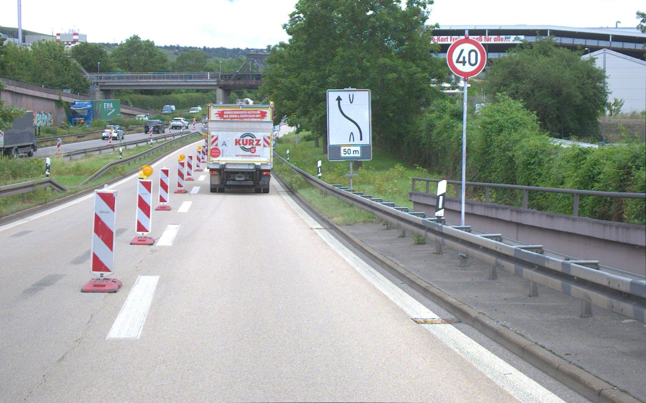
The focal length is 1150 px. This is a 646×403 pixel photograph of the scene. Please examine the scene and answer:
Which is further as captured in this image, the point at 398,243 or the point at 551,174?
the point at 551,174

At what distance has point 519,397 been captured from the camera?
8.21 m

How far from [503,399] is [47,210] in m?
26.5

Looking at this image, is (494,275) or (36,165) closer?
(494,275)

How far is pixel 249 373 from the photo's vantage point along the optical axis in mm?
8989

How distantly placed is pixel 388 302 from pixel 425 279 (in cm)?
192

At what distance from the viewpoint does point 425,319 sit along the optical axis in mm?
12612

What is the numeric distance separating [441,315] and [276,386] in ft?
15.5

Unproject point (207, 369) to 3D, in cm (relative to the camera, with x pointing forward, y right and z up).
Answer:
(922, -91, -137)

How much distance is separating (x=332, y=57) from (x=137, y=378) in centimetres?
5297

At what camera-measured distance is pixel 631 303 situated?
9.08m

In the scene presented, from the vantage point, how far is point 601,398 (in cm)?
781

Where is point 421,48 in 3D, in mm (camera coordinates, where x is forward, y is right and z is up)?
(60343, 5247, 7733)

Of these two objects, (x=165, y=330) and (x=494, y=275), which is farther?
(x=494, y=275)

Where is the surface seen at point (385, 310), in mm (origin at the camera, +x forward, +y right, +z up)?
(13366, 744, -1303)

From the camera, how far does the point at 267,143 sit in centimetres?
4414

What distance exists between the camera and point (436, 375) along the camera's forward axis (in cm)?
911

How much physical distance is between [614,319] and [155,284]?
265 inches

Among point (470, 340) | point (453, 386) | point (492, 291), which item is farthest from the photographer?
point (492, 291)

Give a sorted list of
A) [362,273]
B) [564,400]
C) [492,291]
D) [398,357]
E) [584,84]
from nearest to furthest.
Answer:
[564,400] < [398,357] < [492,291] < [362,273] < [584,84]

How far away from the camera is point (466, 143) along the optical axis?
4914 centimetres

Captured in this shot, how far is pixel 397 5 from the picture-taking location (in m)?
59.0

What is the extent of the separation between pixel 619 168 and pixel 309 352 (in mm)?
14030
